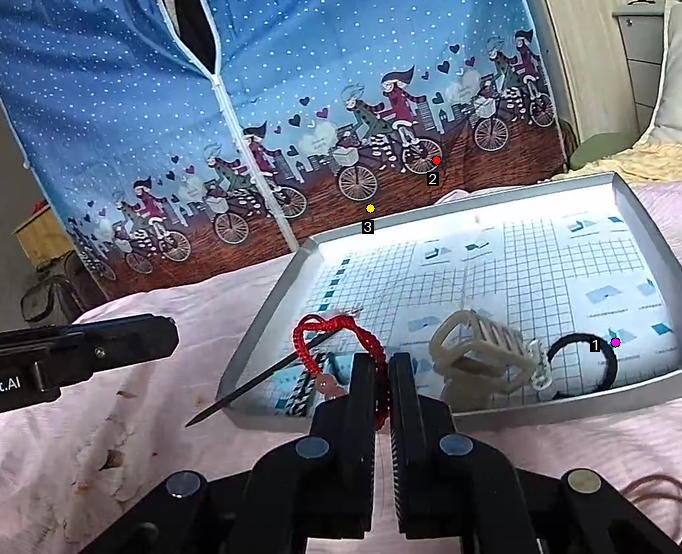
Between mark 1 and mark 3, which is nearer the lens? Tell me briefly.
It's mark 1.
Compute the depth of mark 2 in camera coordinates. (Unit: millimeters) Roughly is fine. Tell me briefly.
Depth: 973 millimetres.
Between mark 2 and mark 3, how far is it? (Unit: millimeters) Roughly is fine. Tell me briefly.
My estimate is 209 millimetres.
